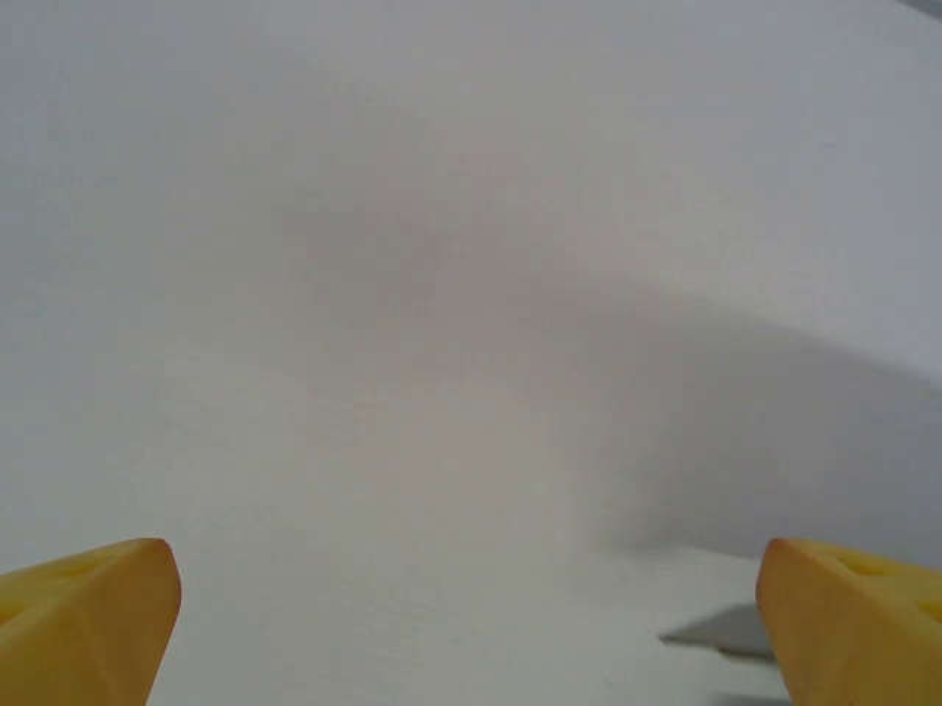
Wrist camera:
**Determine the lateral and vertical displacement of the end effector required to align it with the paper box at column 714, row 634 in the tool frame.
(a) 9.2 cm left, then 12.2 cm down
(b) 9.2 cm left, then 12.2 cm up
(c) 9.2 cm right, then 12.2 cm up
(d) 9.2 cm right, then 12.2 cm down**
d

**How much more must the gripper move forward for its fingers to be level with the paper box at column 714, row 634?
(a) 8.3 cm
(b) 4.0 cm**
a

